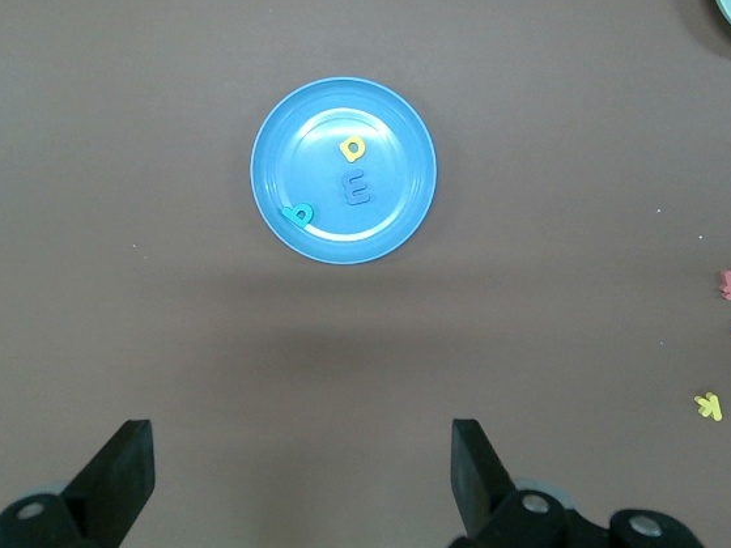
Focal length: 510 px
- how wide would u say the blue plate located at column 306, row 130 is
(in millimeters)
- Looks like 199 mm.
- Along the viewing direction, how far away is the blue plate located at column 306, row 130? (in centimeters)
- 54.9 cm or so.
